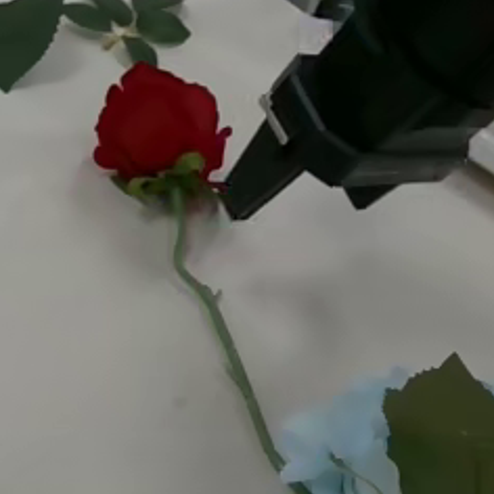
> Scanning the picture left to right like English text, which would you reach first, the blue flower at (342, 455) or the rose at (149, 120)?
the rose
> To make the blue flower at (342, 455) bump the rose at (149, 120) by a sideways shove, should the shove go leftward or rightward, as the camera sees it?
leftward
